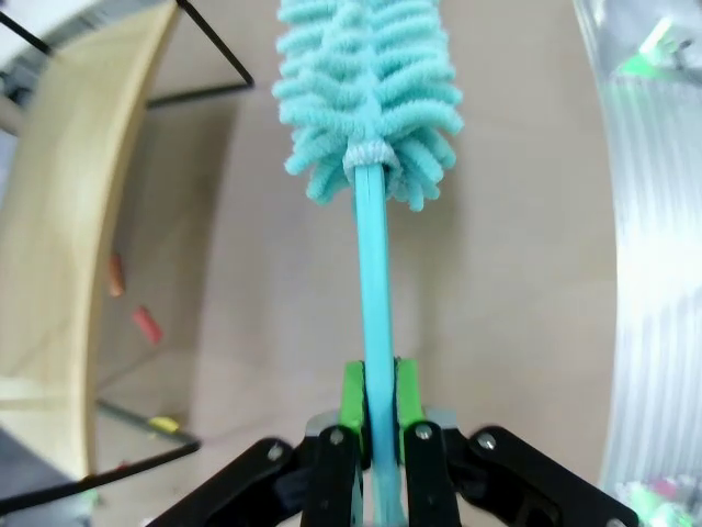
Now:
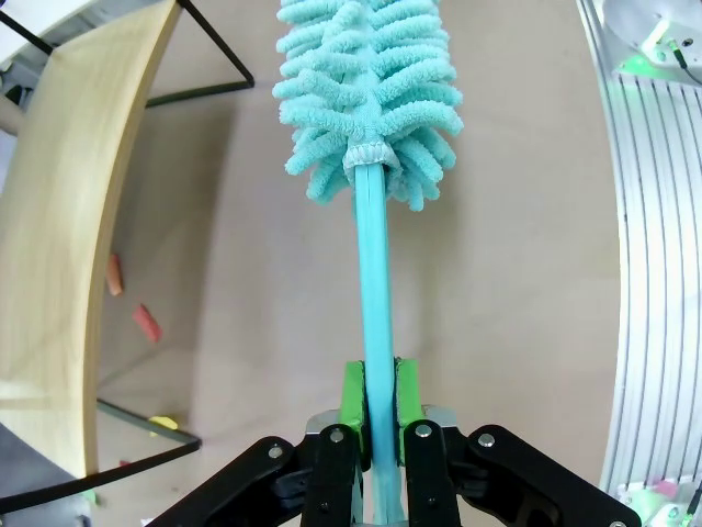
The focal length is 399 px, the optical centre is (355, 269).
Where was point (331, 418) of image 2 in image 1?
[331, 419]
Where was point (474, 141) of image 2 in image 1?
[473, 142]
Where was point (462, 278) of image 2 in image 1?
[461, 278]
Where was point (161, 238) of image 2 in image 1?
[161, 239]
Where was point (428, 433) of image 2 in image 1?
[428, 433]
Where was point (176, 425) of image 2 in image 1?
[176, 426]
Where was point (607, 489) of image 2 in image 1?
[605, 488]
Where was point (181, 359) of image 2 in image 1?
[181, 360]
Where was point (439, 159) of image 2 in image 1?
[439, 159]
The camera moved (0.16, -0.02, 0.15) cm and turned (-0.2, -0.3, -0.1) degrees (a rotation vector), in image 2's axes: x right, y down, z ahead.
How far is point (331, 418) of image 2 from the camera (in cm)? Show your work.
In image 1: (331, 419)
Lens distortion: too large to triangulate
Estimated depth: about 11.6 cm
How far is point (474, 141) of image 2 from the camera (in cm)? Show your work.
In image 1: (473, 142)
Lens distortion: too large to triangulate
Estimated depth: about 35.1 cm
